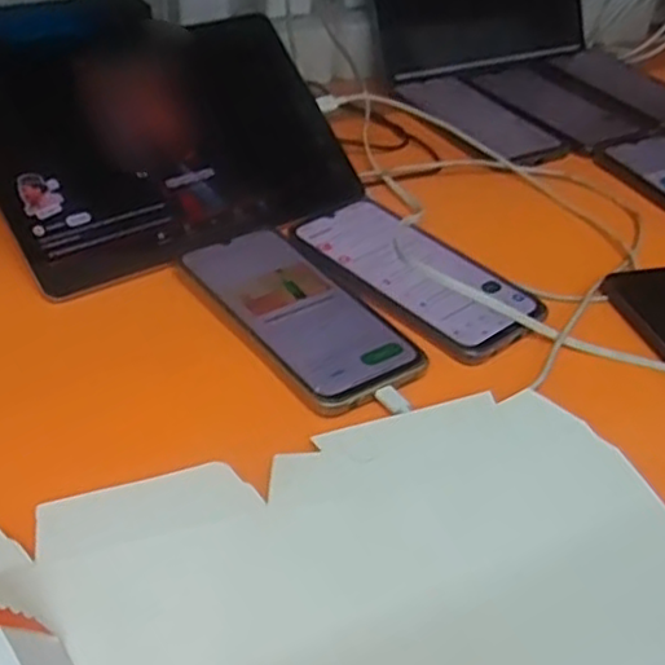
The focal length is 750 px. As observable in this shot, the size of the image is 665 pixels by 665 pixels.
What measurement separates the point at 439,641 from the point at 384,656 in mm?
26

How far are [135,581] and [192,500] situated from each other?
0.049 meters

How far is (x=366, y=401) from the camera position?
420 mm

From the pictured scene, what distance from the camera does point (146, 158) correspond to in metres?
0.535

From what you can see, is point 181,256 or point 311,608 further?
point 181,256

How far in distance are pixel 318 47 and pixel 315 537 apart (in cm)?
55.6

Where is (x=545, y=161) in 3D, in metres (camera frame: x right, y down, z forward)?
(0.172, -0.131, 0.668)

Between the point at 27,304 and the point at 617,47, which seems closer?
the point at 27,304

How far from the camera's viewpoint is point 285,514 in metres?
0.351

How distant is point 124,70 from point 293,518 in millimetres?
348

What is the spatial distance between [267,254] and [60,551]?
25.4cm

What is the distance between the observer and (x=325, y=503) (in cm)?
36.1

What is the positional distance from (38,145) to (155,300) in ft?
0.417

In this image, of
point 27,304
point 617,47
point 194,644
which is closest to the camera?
point 194,644

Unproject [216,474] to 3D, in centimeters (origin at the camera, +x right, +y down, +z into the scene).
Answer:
(-5.7, 7.1, 36.3)

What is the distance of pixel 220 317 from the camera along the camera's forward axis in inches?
18.37

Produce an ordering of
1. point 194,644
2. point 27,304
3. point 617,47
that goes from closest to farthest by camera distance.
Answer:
1. point 194,644
2. point 27,304
3. point 617,47

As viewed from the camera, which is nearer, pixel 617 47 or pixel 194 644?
pixel 194 644

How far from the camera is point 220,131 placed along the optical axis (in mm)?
563

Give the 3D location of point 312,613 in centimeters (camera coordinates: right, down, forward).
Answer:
(-0.9, 12.2, 30.8)

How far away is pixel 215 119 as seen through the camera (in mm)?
564

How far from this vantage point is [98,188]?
0.515m

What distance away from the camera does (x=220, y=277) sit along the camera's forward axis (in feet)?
1.595
